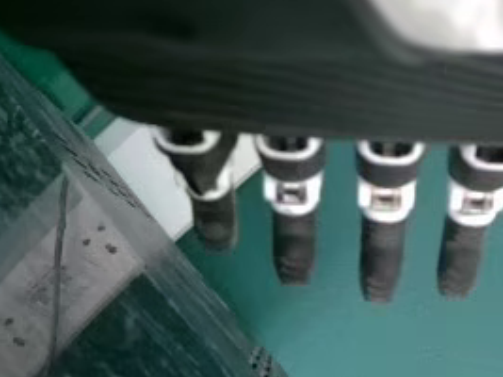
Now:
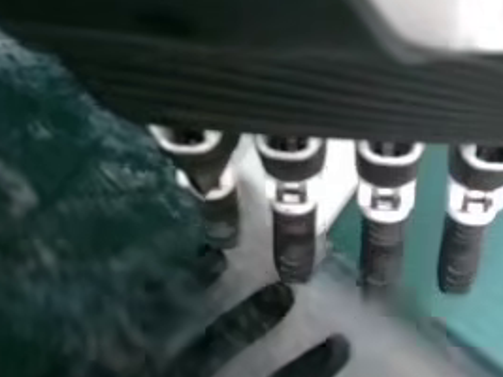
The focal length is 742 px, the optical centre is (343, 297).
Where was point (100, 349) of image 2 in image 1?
out of view
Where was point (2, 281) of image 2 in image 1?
out of view
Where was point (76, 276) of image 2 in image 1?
out of view
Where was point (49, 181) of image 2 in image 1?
out of view
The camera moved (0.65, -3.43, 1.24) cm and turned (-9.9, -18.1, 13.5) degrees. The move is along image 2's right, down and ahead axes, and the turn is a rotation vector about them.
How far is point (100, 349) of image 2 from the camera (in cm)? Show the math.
In image 1: out of view, so can't triangulate
Estimated depth ≈ 14.8 cm
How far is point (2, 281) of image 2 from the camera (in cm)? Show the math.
In image 1: out of view, so can't triangulate
Estimated depth ≈ 14.6 cm
